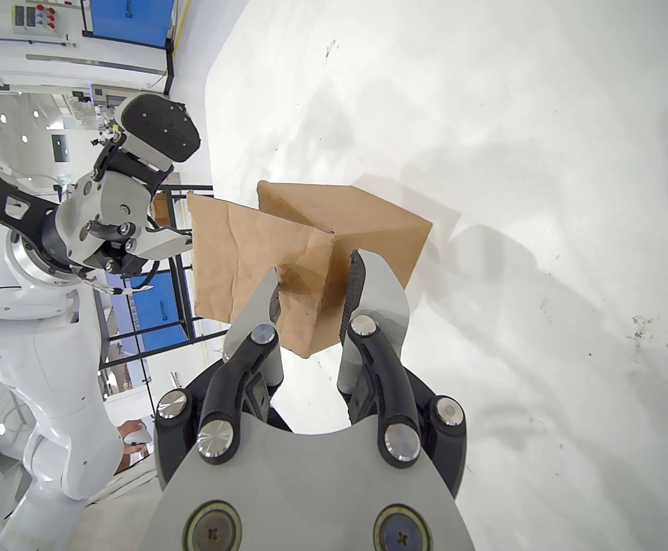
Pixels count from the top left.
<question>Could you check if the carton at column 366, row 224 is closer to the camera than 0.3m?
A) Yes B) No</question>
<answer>A</answer>
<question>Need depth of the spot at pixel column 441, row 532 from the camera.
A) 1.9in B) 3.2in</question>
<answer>A</answer>
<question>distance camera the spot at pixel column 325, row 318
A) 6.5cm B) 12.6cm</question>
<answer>B</answer>
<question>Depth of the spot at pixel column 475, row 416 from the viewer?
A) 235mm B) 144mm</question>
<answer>B</answer>
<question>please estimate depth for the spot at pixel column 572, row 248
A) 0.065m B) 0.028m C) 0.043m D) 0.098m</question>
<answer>D</answer>
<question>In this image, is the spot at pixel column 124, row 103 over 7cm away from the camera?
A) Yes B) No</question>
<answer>A</answer>
